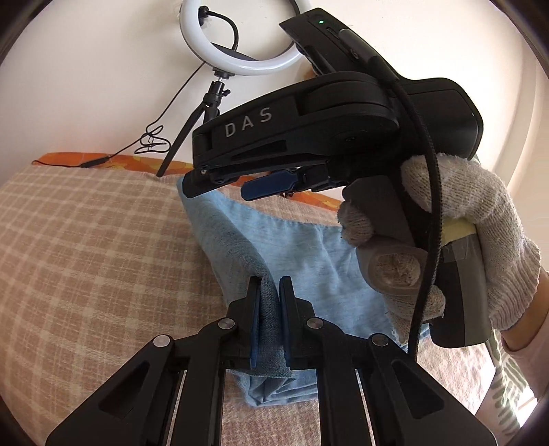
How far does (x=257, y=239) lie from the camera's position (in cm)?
27.5

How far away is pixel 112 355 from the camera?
0.365 ft

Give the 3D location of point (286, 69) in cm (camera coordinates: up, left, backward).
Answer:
(31.3, -3.2, -33.3)

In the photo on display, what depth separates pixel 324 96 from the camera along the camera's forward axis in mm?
57

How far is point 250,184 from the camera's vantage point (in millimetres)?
187

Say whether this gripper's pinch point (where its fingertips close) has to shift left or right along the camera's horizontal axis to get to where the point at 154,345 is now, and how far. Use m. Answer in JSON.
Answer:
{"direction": "left", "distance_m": 0.043}

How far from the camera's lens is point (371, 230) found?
9.1 cm

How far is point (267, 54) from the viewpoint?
0.300 metres

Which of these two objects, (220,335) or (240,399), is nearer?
(220,335)

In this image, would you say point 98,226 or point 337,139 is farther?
point 98,226

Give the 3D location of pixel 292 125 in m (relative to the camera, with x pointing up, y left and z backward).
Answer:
(0.033, -0.007, -0.063)

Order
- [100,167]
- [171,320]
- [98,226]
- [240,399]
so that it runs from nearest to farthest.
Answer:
[240,399], [171,320], [98,226], [100,167]

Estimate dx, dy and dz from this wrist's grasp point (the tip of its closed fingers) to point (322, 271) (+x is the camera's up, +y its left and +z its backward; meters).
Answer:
(-0.024, -0.070, -0.139)

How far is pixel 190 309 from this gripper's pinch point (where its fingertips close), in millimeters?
101

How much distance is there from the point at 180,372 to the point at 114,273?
0.168 m

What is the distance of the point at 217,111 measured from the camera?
0.306 metres

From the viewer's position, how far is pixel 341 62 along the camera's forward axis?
0.066m

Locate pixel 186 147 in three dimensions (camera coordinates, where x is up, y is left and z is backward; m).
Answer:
(0.173, 0.181, -0.409)

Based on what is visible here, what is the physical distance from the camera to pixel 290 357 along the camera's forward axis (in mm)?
66

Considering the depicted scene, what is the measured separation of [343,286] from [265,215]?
15.0cm

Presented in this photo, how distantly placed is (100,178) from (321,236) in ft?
1.300

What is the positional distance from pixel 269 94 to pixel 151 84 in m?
0.407

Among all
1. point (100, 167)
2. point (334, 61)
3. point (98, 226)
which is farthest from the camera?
point (100, 167)

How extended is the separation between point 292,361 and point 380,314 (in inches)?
8.88

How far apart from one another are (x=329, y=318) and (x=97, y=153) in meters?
0.562

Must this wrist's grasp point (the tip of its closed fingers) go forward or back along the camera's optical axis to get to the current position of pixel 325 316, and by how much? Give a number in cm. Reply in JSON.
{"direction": "forward", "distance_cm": 8.1}
